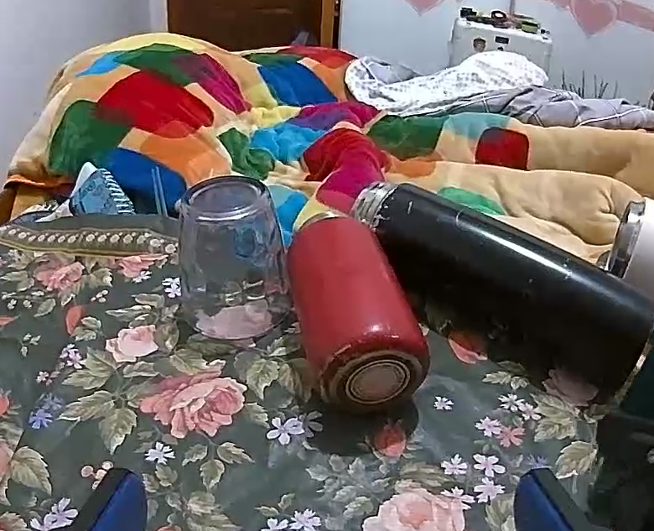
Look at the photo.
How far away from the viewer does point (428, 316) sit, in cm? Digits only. 32.5
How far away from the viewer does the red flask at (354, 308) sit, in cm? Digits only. 24.8
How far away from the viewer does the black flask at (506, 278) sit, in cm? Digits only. 28.4
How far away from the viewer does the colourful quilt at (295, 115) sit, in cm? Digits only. 88.5
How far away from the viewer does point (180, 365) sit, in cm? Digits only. 29.2
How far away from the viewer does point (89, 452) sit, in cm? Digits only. 23.7
